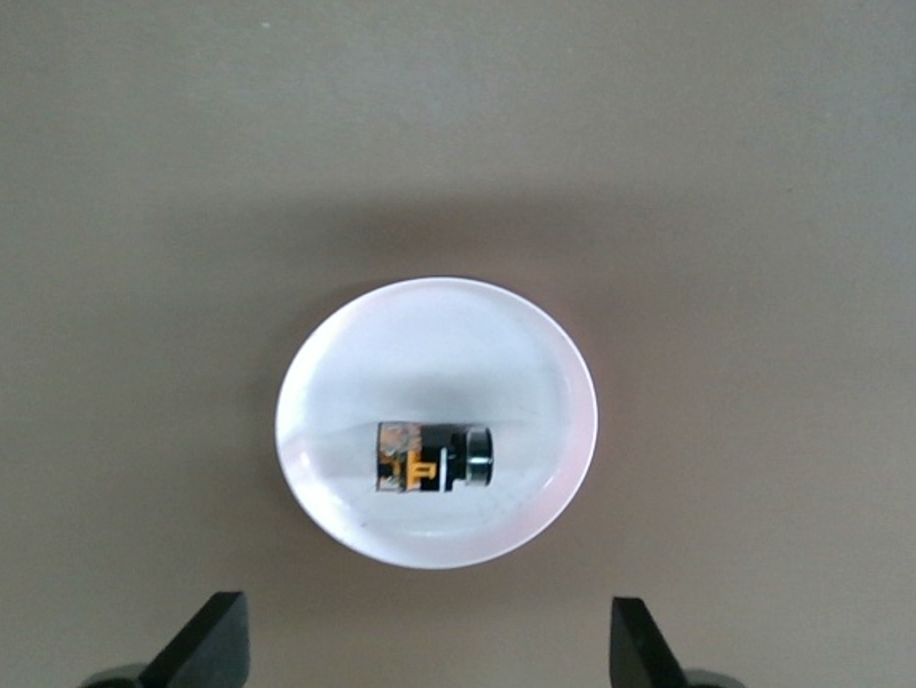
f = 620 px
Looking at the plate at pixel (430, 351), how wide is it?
About 186 millimetres, judging by the image.

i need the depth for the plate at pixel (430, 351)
357 millimetres.

